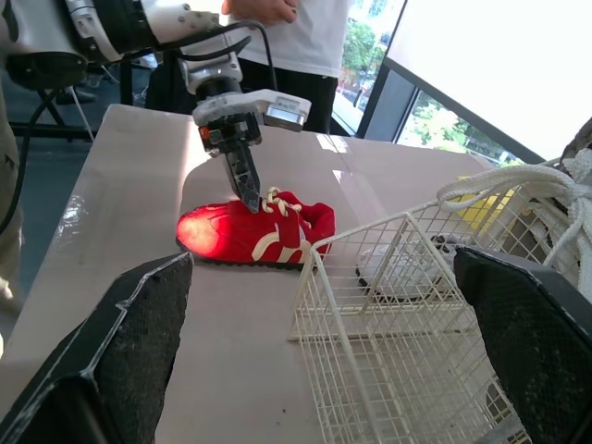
Checking the spot at pixel column 137, row 171 against the spot at pixel column 111, row 42, the farther from the camera turns out to be the spot at pixel column 137, row 171.
In camera coordinates, the spot at pixel column 468, row 270 has a depth of 9 centimetres.
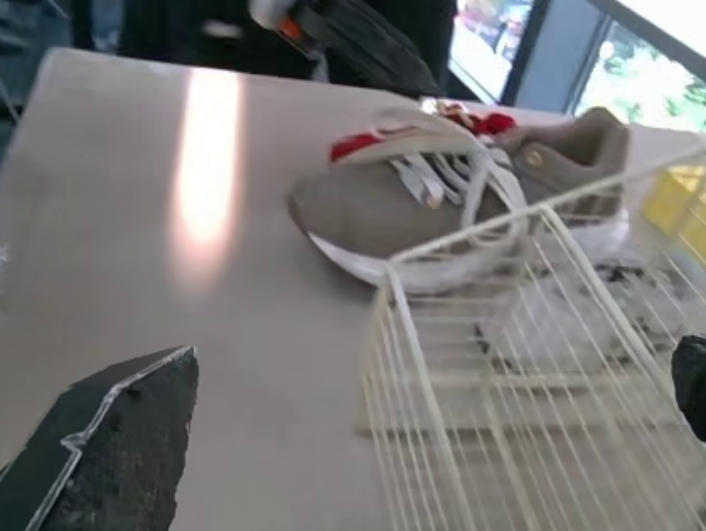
Checking the spot at pixel column 304, row 213 against the spot at pixel column 149, row 501, the farther from the camera turns out to be the spot at pixel column 304, row 213.
In camera coordinates, the spot at pixel column 81, row 398 has a depth of 8 centimetres.
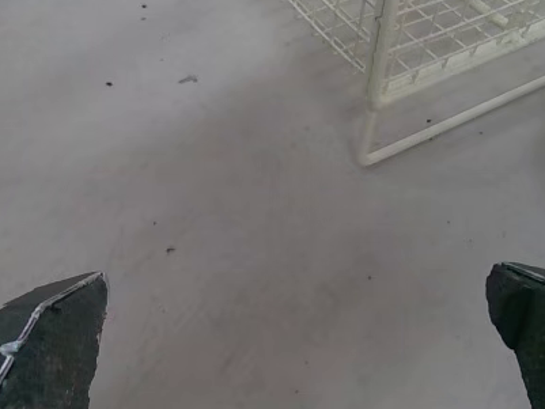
Checking the spot at pixel column 432, row 231 against the spot at pixel column 280, row 103, the farther from the camera turns out to be the spot at pixel column 280, row 103.
In camera coordinates, the spot at pixel column 401, row 151 has a depth of 21 centimetres.
